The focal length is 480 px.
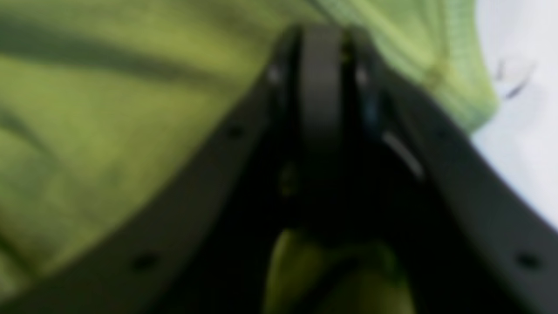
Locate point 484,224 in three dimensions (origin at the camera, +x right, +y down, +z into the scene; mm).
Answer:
(27, 9, 62)

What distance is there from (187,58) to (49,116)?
38mm

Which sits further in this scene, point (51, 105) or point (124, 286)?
point (51, 105)

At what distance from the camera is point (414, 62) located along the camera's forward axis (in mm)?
111

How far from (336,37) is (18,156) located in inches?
3.45

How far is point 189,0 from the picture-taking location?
12.5 centimetres

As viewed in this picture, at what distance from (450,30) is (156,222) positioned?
0.08 meters

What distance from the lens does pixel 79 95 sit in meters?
0.13

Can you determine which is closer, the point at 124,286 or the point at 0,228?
the point at 124,286

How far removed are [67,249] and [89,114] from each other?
0.03 metres

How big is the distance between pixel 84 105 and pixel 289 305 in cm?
7.2

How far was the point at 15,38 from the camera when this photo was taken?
0.13 meters

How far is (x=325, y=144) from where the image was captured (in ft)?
0.29

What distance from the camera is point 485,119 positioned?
0.379 ft

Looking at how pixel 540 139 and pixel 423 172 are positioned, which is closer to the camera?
pixel 423 172

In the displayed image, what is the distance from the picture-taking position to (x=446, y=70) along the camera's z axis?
11.0cm

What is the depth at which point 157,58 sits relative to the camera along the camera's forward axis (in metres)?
0.13

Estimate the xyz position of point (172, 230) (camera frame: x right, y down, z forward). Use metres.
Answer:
(-0.014, 0.009, 0.067)

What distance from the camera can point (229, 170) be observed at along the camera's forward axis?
0.08m

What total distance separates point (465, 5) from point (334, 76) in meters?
0.05

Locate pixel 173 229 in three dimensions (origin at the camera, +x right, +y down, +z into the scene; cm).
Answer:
(-1.4, 0.9, 6.7)
